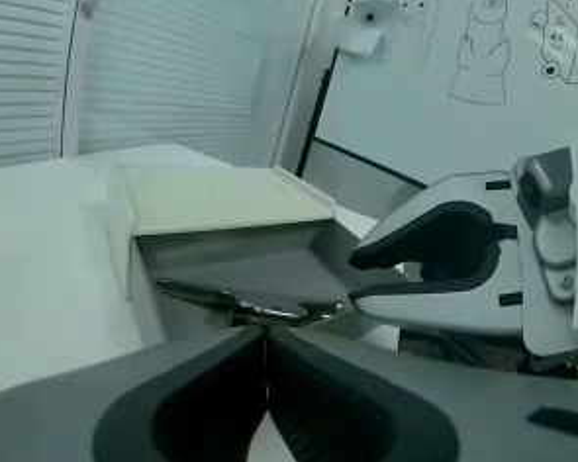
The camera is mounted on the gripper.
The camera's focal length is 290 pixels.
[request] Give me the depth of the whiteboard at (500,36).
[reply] 0.694 metres
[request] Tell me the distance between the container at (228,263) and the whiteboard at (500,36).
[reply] 1.030 metres
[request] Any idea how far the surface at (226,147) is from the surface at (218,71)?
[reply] 0.297 metres
